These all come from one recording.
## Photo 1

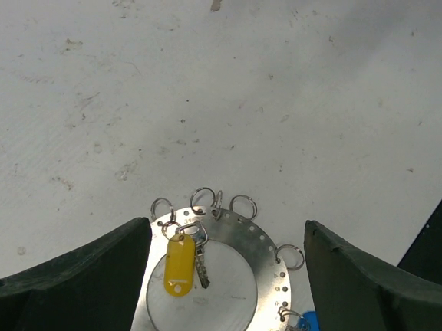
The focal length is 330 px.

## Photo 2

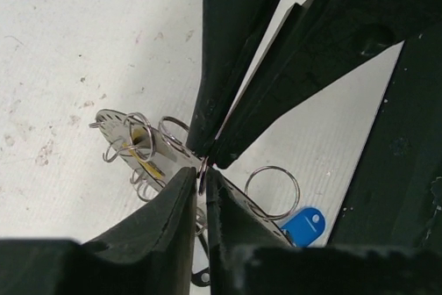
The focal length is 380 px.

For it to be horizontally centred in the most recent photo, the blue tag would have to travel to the left.
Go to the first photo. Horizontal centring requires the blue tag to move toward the left.
